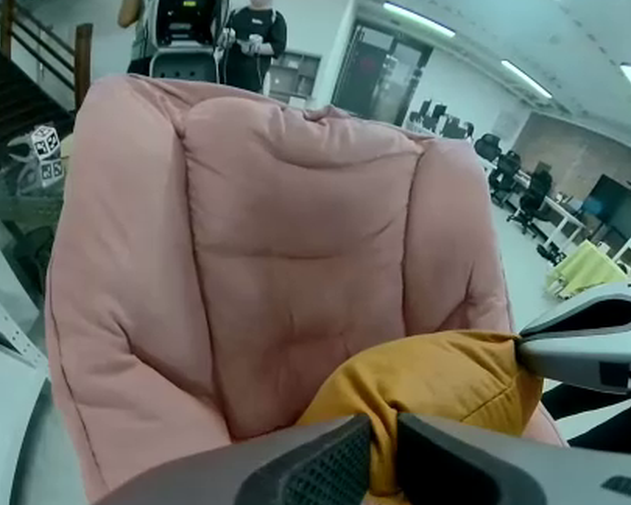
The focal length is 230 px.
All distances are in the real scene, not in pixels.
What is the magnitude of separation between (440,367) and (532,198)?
503.7cm

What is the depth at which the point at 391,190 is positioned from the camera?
380 mm

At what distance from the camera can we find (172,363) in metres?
0.251

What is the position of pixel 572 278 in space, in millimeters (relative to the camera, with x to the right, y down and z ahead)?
(2264, 113, 1322)

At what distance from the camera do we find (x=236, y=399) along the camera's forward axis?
12.94 inches

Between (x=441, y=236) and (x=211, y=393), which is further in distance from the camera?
(x=441, y=236)

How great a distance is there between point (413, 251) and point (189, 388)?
415 millimetres

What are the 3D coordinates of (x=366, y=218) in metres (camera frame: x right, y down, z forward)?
(0.081, -0.056, 0.380)

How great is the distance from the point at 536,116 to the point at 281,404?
22.509ft

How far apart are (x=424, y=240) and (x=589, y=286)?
88.83 inches

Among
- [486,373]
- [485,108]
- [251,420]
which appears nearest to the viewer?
[486,373]

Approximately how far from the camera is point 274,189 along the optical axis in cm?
32.1

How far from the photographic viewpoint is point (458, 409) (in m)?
0.092

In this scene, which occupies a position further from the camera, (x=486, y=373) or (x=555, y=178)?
(x=555, y=178)

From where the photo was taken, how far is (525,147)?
3.871 m

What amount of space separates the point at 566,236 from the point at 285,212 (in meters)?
4.967

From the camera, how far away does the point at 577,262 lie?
1.309 m

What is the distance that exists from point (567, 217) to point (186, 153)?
16.446 feet

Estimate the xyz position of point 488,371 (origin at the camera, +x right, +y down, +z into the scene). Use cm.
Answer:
(10.1, 6.9, 10.3)

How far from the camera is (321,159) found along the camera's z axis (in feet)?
1.073

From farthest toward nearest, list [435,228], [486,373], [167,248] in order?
[435,228] > [167,248] > [486,373]

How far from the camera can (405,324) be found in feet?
1.380

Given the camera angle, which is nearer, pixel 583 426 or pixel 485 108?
pixel 583 426
